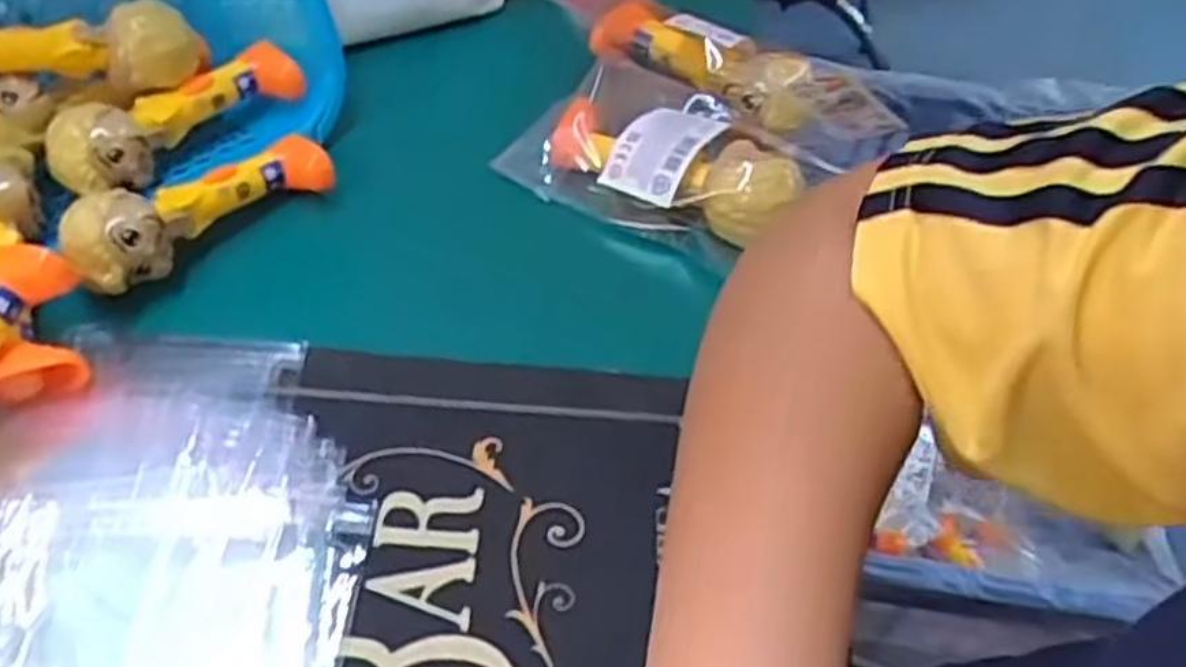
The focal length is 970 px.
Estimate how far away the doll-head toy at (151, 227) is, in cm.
44.1
